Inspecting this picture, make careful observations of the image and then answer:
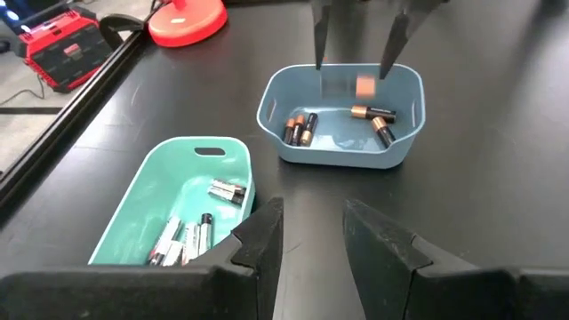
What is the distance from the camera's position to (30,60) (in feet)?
7.670

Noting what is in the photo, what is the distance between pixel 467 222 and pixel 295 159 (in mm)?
169

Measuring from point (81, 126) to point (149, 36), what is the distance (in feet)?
0.825

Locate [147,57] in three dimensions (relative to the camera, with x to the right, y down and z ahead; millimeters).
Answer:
(-258, -195, 528)

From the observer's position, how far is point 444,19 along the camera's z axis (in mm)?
451

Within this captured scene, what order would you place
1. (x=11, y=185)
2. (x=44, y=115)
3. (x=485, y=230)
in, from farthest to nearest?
(x=44, y=115)
(x=11, y=185)
(x=485, y=230)

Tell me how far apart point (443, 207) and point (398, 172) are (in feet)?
0.172

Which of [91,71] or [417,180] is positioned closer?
[417,180]

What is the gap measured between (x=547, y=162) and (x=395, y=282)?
310mm

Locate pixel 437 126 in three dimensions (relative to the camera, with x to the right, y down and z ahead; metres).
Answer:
(0.170, -0.041, 0.323)

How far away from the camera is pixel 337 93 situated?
13.36 inches

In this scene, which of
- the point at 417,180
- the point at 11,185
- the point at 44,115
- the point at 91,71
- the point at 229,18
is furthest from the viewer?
the point at 91,71

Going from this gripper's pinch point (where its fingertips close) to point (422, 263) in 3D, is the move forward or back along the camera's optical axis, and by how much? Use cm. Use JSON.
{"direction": "back", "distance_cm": 4.9}

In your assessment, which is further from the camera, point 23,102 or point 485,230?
point 23,102

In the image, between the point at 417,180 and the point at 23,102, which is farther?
the point at 23,102

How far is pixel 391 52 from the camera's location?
0.236 meters

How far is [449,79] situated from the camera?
36.6 centimetres

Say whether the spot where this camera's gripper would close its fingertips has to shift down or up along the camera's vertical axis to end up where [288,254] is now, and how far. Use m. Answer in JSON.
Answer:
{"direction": "down", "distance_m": 0.064}

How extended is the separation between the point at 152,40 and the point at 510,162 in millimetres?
613

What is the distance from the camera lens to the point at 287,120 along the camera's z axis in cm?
34.2

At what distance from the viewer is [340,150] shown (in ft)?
0.908

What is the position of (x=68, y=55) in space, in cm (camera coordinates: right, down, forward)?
(-191.6, -94.4, 250.2)

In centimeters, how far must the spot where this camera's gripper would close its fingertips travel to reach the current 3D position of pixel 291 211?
17.9

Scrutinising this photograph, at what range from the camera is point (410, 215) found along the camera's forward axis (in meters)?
0.264

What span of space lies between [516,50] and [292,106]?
31.3 cm

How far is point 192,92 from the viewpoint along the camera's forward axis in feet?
1.436

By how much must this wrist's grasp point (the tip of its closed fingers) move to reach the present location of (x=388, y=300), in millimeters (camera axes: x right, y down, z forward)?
(14, 14, -41)
